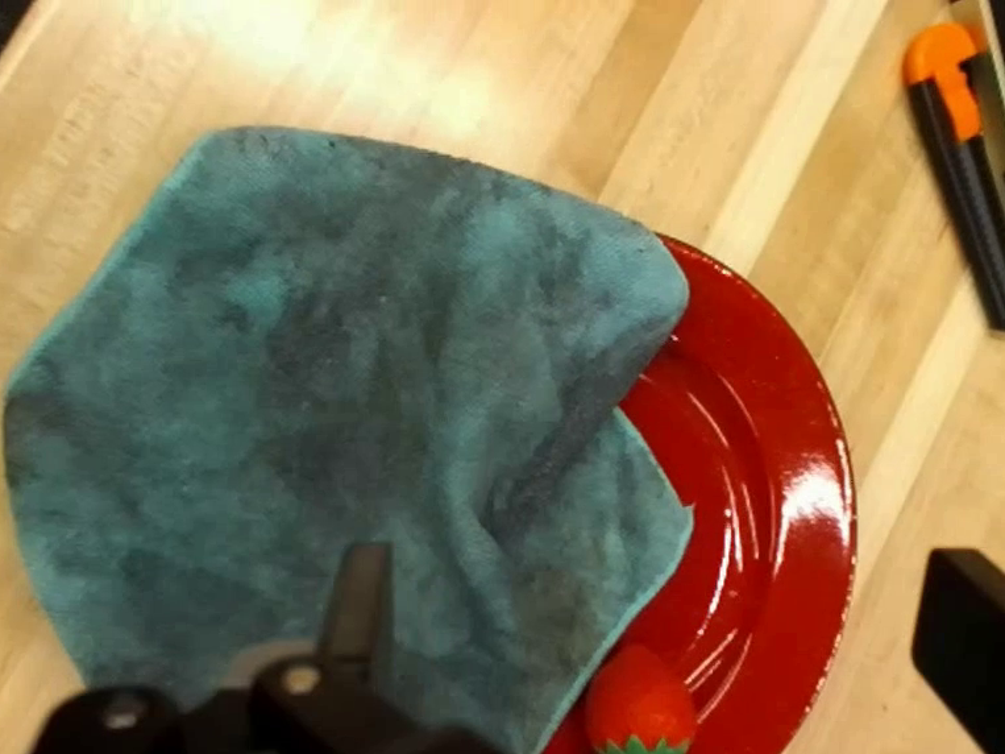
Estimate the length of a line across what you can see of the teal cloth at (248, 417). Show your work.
Real span ≈ 25.2 cm
Endpoints: (13, 377), (671, 489)
Apparent span = √((671 − 13)² + (489 − 377)²) = 667 px
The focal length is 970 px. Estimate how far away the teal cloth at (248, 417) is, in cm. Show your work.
Distance = focal length × real span ÷ apparent span = 970 × 25.2 ÷ 667 = 36.6 cm
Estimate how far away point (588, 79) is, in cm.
39.5
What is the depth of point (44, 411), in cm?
31.8
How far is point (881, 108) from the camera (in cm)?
44.4
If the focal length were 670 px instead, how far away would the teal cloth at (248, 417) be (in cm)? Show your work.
Distance = focal length × real span ÷ apparent span = 670 × 25.2 ÷ 667 = 25.3 cm
